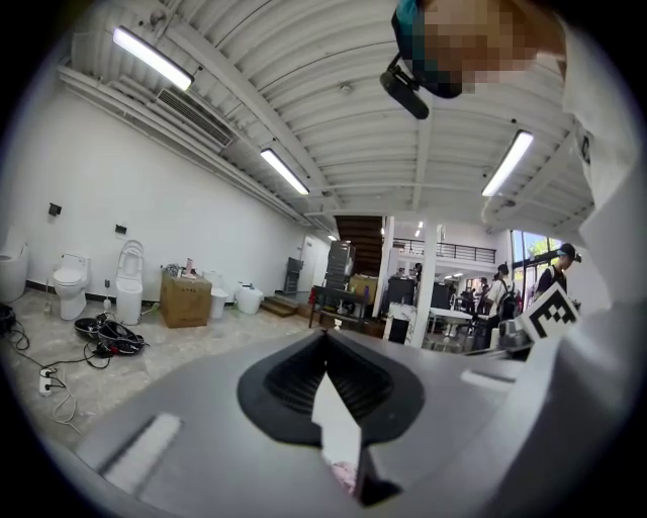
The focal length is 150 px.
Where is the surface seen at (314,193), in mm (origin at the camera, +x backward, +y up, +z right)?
(-3281, 1438, -279)

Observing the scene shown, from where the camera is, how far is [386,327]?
89.30 inches

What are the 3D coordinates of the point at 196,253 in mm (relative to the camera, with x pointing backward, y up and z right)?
(-2152, 66, -2254)

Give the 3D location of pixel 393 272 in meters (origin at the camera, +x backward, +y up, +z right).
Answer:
(-4.140, -0.443, 1.903)

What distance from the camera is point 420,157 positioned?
4.996 ft

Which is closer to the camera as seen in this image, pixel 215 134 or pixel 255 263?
pixel 215 134

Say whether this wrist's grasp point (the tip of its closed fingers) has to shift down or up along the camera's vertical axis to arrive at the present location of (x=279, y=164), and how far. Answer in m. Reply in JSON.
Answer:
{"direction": "up", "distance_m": 1.394}

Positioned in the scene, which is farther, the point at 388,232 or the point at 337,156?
the point at 388,232

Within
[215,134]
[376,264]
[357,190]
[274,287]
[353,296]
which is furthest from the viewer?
[376,264]

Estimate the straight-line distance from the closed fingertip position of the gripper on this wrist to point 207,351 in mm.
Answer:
1956

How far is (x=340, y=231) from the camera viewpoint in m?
4.358

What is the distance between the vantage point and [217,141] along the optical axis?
156.7 cm

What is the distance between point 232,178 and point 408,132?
2.983m

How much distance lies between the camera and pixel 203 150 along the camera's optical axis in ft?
5.173

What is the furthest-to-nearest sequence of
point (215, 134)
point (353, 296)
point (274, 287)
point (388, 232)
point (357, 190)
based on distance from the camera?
1. point (274, 287)
2. point (388, 232)
3. point (357, 190)
4. point (353, 296)
5. point (215, 134)

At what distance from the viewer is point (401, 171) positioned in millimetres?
2072

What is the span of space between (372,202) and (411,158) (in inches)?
56.27

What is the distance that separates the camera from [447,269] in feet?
24.198

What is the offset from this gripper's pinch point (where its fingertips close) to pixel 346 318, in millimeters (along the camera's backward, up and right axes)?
(-2616, -1092, 348)

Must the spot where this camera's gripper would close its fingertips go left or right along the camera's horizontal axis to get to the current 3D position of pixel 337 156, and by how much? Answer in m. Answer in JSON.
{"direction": "right", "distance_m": 0.143}

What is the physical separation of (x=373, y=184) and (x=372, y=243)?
2180 millimetres

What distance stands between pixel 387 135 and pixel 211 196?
115.95 inches

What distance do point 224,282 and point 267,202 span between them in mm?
2011

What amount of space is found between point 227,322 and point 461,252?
10.300 meters

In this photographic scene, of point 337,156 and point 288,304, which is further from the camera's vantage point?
point 288,304

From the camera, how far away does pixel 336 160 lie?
217.3 centimetres

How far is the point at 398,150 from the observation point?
168.4 centimetres
